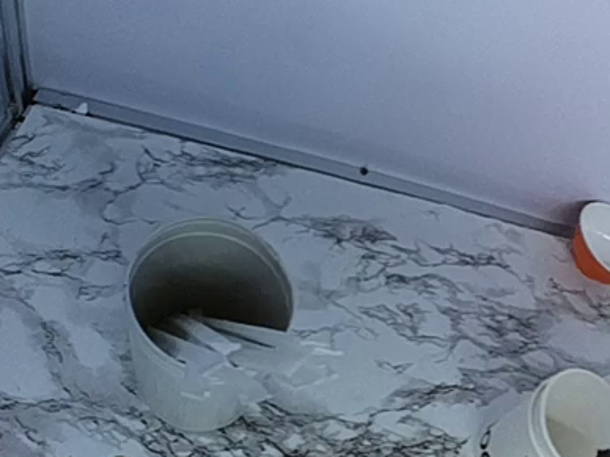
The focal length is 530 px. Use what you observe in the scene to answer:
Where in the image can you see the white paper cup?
(546, 432)

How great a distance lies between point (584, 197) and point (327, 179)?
334 mm

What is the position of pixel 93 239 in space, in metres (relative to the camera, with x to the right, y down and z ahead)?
(-0.202, 0.011, 0.480)

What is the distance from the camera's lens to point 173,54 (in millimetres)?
530

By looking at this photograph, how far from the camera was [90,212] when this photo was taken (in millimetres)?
495

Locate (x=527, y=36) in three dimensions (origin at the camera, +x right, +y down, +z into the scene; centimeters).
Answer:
(21.2, -18.6, 45.9)

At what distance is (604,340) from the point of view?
1.829ft

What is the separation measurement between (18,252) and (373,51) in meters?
0.393

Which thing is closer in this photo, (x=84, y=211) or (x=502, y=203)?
(x=84, y=211)

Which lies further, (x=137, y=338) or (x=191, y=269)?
(x=191, y=269)

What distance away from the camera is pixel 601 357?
543mm

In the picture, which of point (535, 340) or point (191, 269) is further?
point (535, 340)

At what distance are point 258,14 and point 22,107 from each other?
32.0 cm

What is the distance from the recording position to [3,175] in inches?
19.34

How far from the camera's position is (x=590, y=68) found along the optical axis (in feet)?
1.549

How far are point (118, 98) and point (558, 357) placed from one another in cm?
58.2

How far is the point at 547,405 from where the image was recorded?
390 millimetres

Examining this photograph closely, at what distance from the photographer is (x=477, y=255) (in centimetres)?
58.4
